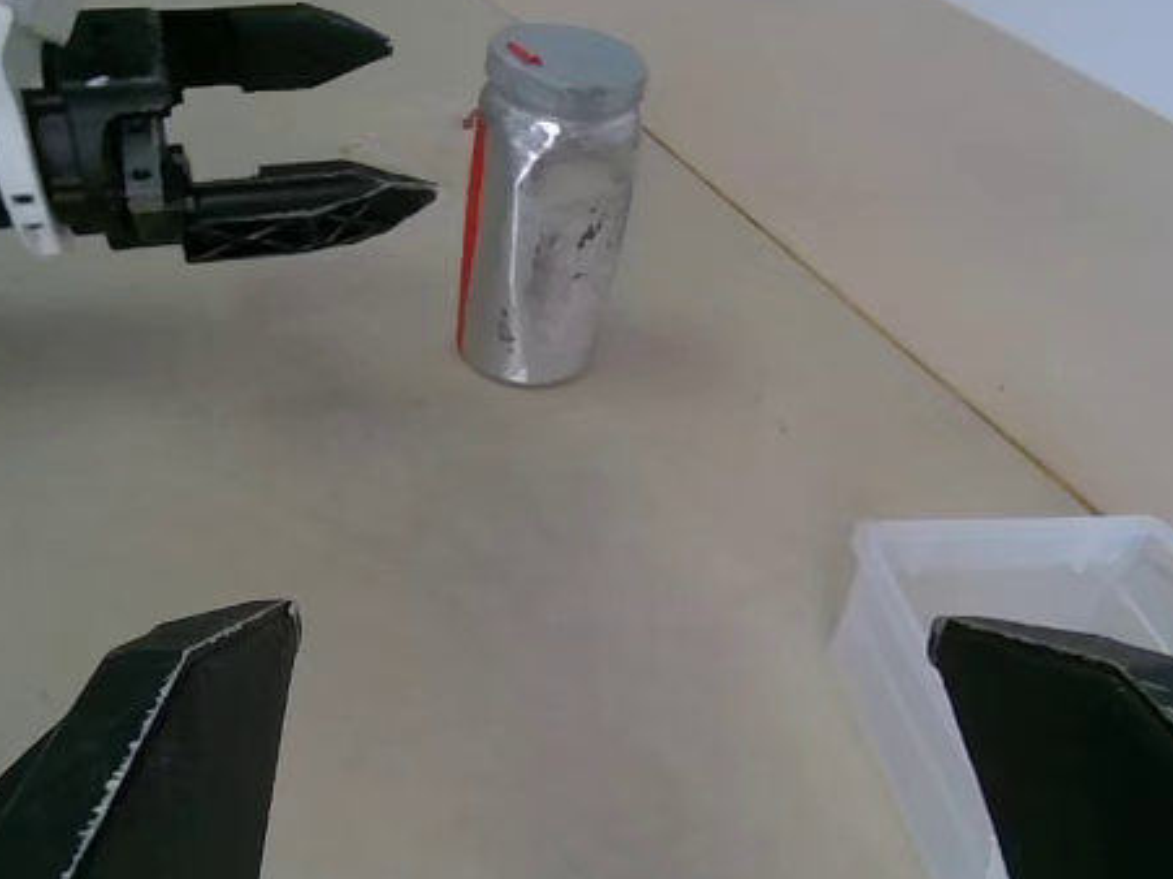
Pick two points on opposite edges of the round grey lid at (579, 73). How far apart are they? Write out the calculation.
Actual size ≈ 4.9 cm
Edge pixels: (486, 57), (643, 84)
Apparent size = √((643 - 486)² + (84 - 57)²) = 159 px
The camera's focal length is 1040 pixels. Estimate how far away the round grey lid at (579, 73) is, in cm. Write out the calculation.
Depth = focal length · actual size / apparent size = 1040 · 4.9 / 159 = 32.1 cm
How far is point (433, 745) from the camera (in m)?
0.27
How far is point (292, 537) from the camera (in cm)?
31.3
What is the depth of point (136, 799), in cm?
6.5
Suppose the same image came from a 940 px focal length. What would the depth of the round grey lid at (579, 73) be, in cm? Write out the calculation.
Depth = focal length · actual size / apparent size = 940 · 4.9 / 159 = 29.0 cm
